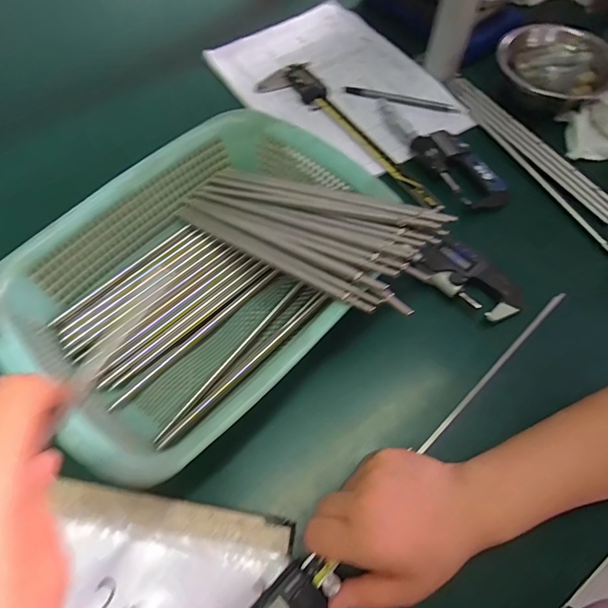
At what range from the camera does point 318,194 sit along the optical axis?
36.3 cm

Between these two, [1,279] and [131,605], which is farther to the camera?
[1,279]

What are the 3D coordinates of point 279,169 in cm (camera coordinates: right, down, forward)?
(-2.5, -13.2, 40.7)

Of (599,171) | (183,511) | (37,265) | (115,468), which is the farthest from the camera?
(599,171)

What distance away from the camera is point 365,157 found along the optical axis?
0.462m

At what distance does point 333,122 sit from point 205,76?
7.00 inches

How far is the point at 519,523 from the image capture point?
260mm

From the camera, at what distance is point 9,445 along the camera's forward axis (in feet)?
0.467

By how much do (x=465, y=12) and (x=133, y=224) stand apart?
41.1cm

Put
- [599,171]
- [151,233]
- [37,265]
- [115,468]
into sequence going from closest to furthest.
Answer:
[115,468]
[37,265]
[151,233]
[599,171]

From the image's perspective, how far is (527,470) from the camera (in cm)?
27.2

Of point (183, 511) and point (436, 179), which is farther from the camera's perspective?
point (436, 179)

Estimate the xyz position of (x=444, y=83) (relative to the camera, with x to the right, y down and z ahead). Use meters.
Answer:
(0.175, -0.273, 0.513)

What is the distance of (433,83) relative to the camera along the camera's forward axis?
0.507 meters

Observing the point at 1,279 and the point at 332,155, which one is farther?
the point at 332,155

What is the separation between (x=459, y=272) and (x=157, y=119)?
40.9 centimetres

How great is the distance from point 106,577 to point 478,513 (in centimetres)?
24.7

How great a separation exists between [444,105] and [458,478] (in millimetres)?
416

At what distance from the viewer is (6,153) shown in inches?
19.35

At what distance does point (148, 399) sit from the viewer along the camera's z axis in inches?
13.32

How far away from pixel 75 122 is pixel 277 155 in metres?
0.287

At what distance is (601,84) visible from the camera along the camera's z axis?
463mm

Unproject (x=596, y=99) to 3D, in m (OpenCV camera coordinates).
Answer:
(0.317, -0.222, 0.449)
